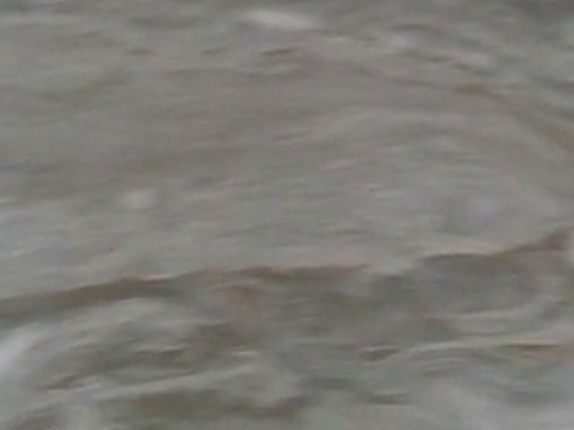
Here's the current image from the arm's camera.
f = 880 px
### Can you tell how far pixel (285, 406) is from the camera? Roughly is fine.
30 cm

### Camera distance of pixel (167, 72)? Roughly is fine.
39 cm

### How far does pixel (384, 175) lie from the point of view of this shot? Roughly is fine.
35 cm

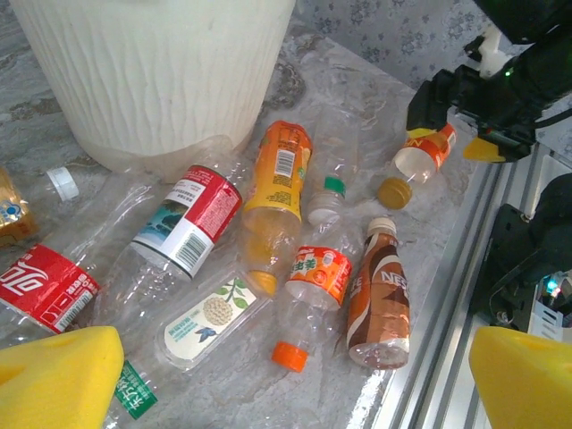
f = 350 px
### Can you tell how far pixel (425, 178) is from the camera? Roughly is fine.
48 cm

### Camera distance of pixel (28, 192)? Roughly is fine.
35 cm

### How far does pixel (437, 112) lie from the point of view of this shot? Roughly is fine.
39 cm

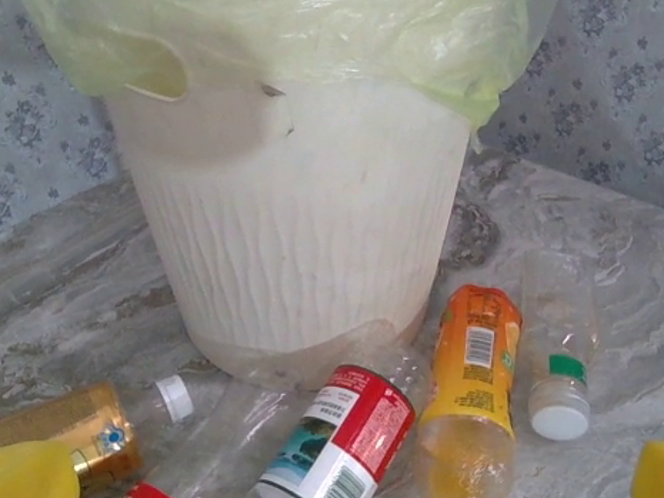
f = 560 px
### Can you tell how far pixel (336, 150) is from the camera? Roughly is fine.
28 cm

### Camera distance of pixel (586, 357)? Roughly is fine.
41 cm

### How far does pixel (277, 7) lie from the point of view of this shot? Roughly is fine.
23 cm

